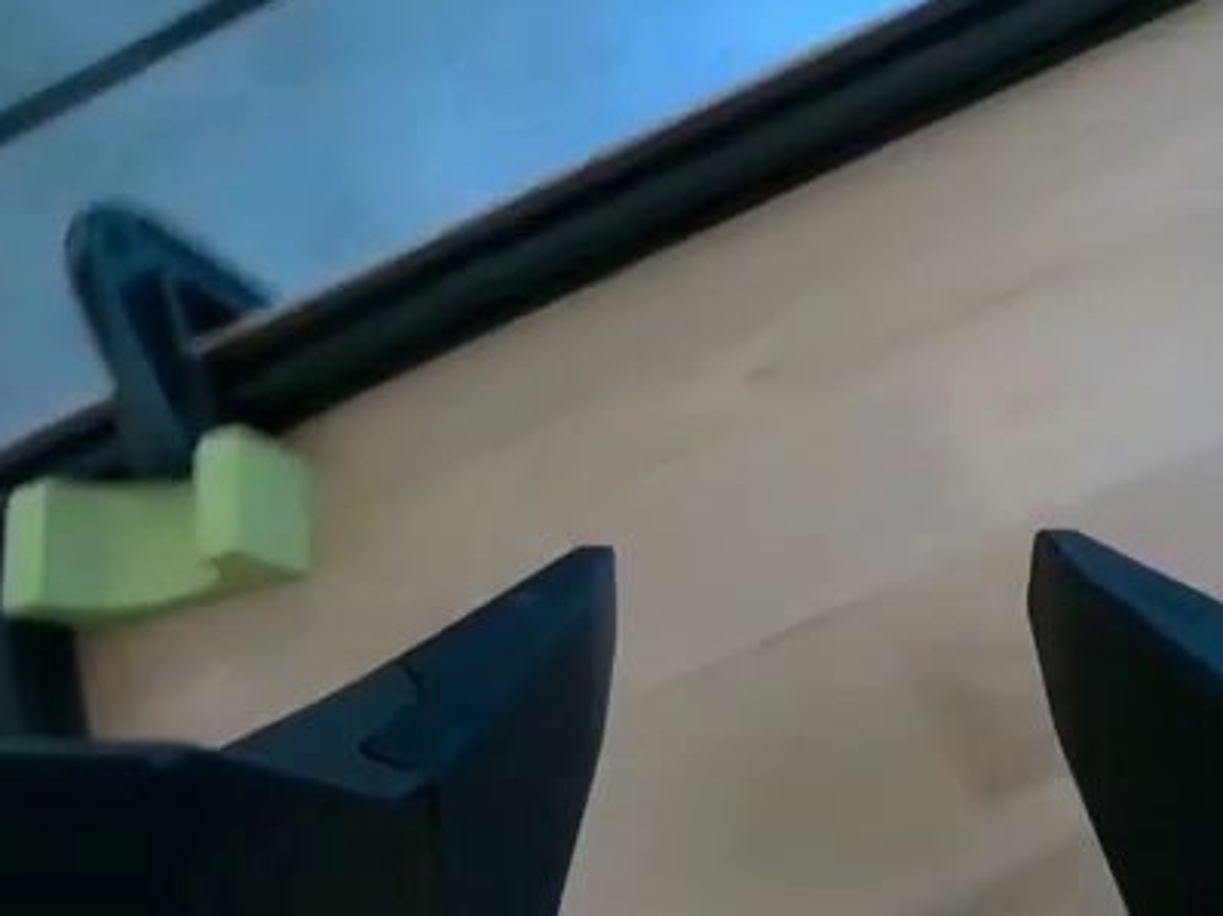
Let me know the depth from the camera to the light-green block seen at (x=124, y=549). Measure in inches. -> 9.7 inches from the camera.
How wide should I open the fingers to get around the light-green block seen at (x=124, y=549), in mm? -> 33 millimetres, roughly.
